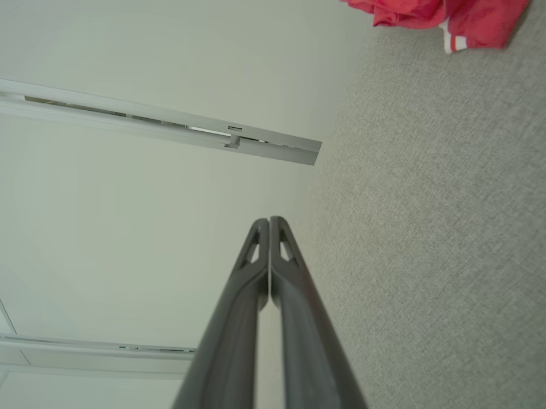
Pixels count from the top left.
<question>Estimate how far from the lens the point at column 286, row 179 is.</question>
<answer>It's about 0.826 metres away.</answer>
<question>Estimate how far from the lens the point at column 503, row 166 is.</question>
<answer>It's about 0.148 metres away.</answer>
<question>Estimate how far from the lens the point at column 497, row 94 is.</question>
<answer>It's about 0.156 metres away.</answer>
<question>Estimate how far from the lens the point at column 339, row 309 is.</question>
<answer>It's about 0.280 metres away.</answer>
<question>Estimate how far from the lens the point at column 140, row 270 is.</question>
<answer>It's about 0.986 metres away.</answer>
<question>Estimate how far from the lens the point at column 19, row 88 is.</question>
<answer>It's about 0.620 metres away.</answer>
